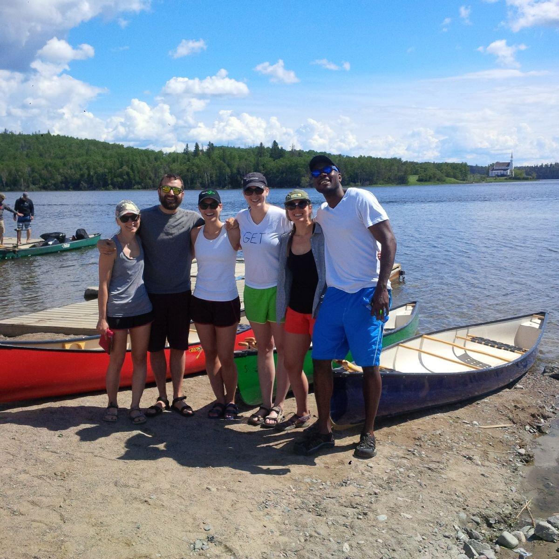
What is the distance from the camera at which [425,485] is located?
14.9 feet

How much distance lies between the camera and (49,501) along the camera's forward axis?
3.81m

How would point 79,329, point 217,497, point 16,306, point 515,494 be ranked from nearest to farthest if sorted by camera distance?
1. point 217,497
2. point 515,494
3. point 79,329
4. point 16,306

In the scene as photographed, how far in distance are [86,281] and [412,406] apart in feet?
45.3

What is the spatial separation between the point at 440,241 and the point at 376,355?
2584cm

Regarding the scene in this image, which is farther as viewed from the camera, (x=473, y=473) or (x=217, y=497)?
(x=473, y=473)

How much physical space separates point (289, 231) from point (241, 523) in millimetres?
2463

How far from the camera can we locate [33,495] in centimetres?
388

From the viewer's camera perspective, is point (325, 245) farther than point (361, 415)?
No

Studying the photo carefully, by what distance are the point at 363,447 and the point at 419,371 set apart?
2.94 meters

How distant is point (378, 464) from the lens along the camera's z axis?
4.78 m

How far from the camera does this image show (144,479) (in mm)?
4191

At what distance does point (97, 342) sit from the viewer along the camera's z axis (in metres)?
7.30

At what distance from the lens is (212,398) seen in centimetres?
644

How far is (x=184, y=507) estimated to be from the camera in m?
3.86

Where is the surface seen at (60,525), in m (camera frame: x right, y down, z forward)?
(-1.44, 1.62, 3.55)

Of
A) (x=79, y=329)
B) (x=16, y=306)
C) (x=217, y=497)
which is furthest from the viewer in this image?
(x=16, y=306)

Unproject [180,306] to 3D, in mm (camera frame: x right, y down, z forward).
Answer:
(-975, 267, 5285)

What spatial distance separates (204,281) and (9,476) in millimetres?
2239

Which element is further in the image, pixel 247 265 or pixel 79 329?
pixel 79 329

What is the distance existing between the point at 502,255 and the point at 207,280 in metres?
20.3

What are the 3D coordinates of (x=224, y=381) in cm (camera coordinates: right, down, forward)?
(-56, 105, 554)

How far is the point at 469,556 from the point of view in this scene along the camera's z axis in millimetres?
3793
